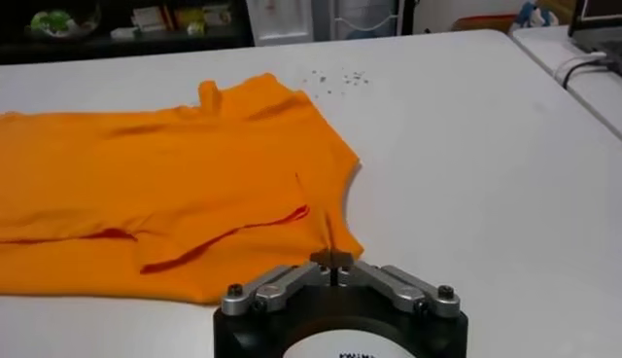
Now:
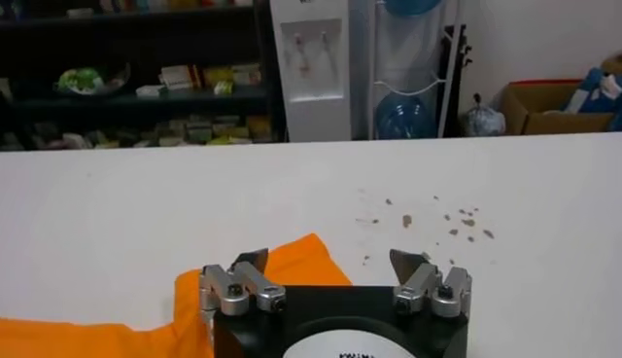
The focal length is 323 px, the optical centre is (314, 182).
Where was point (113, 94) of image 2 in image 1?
[87, 37]
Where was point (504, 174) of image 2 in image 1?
[387, 55]
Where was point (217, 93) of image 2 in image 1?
[190, 33]
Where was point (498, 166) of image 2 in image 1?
[385, 52]
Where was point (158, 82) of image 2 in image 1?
[131, 24]
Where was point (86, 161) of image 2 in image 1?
[106, 65]
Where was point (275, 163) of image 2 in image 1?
[243, 58]
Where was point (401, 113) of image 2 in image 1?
hidden
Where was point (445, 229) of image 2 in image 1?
[343, 81]
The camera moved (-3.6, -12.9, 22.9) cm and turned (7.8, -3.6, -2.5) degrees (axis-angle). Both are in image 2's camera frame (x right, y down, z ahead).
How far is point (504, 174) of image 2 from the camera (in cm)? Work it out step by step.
Same point in image 1: (387, 55)
Lens distortion: small
Corrected for the turn = (387, 55) rotated by (-7.8, 3.6, 2.5) degrees = (410, 105)
Disparity in x = 410 - 504 = -94 px
Pixels from centre = 410 - 314 = 96 px
Depth = (focal length * move right - pixels from centre * move ahead) / disparity = (323 * (-3.6) - 96 * 22.9) / (-94) = (-1162.8 - 2198.4) / (-94) = -3361.2 / (-94) = 35.8 cm
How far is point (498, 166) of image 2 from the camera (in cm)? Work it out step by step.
Same point in image 1: (385, 52)
Lens distortion: small
Corrected for the turn = (385, 52) rotated by (-7.8, 3.6, 2.5) degrees = (408, 103)
Disparity in x = 408 - 498 = -90 px
Pixels from centre = 408 - 314 = 94 px
Depth = (focal length * move right - pixels from centre * move ahead) / disparity = (323 * (-3.6) - 94 * 22.9) / (-90) = (-1162.8 - 2152.6) / (-90) = -3315.4 / (-90) = 36.8 cm
